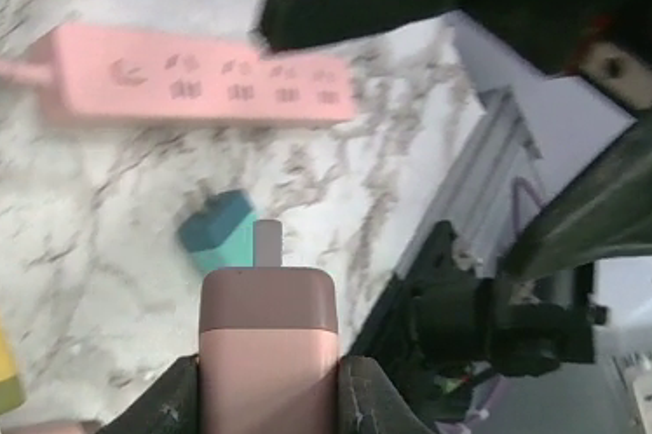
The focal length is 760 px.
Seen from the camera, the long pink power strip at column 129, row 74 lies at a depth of 37 cm.
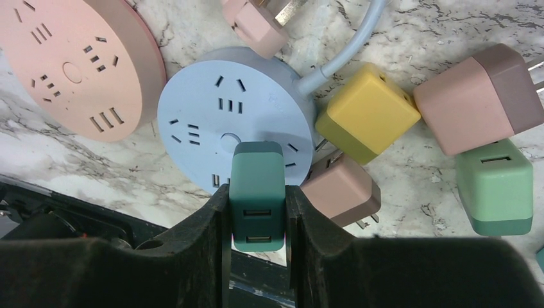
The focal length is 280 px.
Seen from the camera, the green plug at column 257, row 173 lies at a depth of 13 cm.
